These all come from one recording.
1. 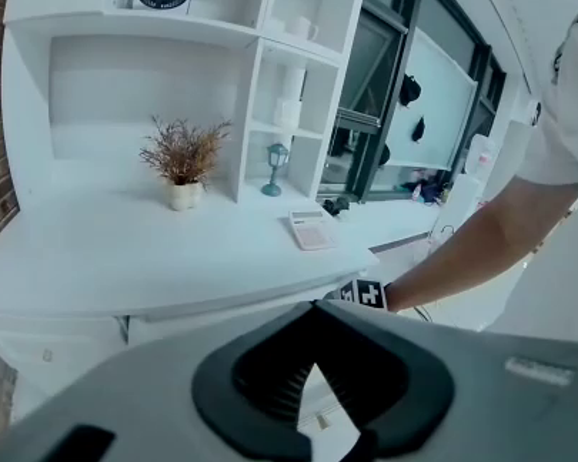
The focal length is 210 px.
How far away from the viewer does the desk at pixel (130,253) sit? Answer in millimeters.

About 429 millimetres.

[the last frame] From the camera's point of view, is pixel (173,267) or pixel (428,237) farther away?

Farther: pixel (428,237)

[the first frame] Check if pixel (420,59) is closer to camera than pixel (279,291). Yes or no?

No.

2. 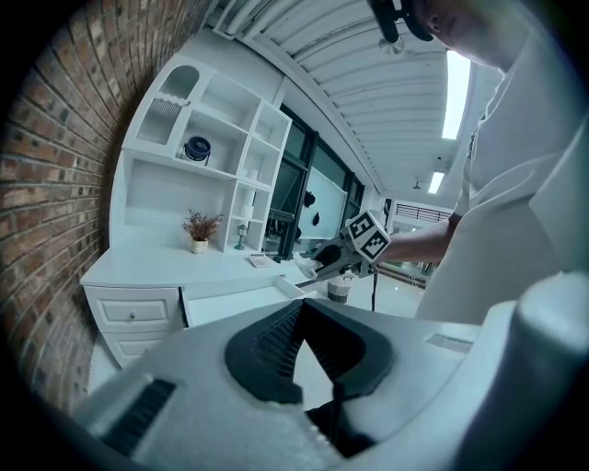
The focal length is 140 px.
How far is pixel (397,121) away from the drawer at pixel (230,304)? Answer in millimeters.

2909 millimetres or so.

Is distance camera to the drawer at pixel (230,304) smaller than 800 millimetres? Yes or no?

Yes.

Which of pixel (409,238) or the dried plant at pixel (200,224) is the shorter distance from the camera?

That's pixel (409,238).

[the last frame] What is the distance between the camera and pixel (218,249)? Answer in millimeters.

I'd estimate 910 millimetres.

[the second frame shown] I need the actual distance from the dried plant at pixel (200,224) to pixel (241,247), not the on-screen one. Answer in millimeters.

Somewhere around 368 millimetres.

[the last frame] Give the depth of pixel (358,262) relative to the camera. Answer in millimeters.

About 304 millimetres.

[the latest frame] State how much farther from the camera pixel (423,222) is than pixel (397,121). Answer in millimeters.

3381 millimetres more distance.

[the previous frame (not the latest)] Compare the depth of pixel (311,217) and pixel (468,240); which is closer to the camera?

pixel (468,240)

